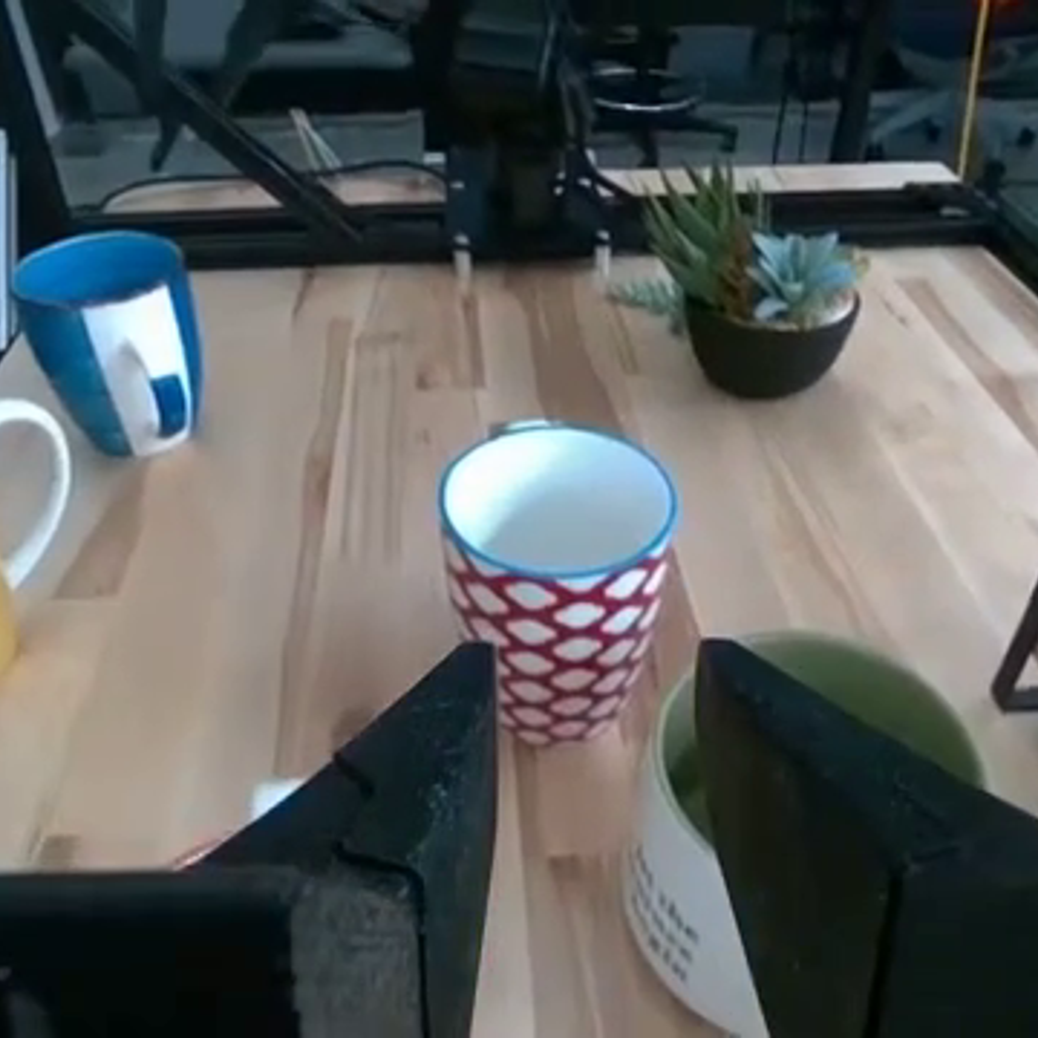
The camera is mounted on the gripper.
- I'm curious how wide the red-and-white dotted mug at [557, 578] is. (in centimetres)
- 7.2 centimetres.
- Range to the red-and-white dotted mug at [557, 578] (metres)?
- 0.299 metres.
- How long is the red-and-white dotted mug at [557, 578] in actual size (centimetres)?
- 12.4 centimetres.
